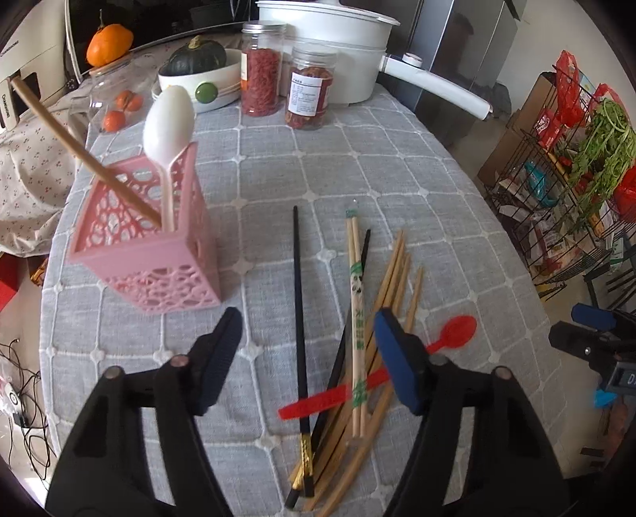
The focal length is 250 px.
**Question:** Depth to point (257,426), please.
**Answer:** Roughly 5.3 inches

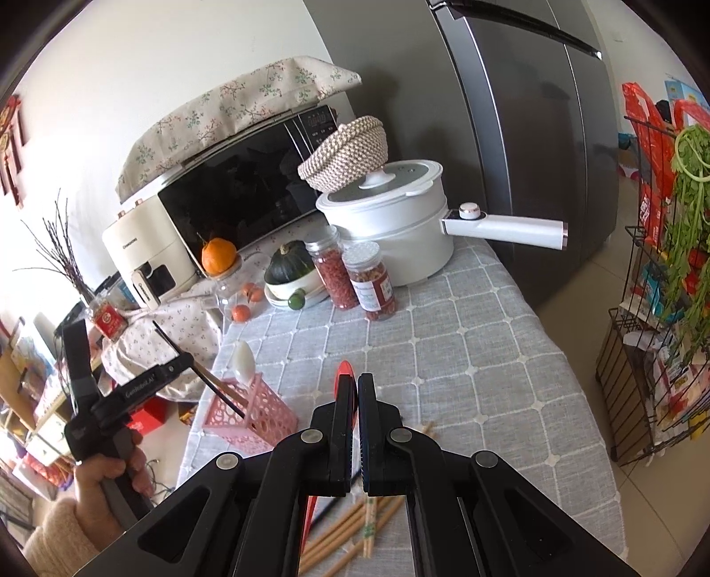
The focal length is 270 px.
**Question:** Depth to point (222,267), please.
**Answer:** Roughly 19.8 inches

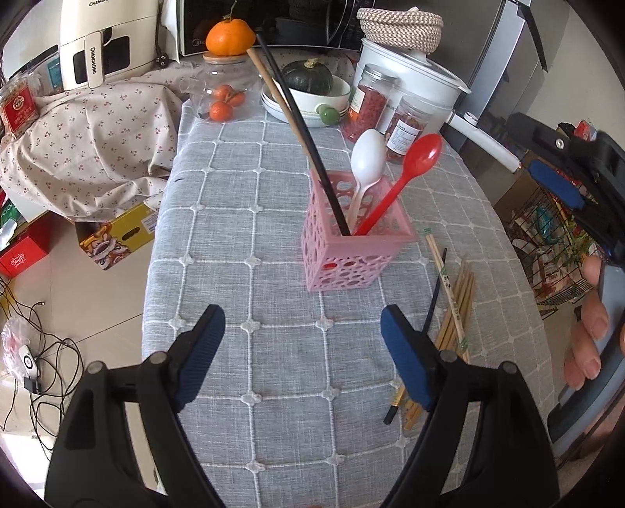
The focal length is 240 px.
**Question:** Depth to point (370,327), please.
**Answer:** Roughly 9.1 inches

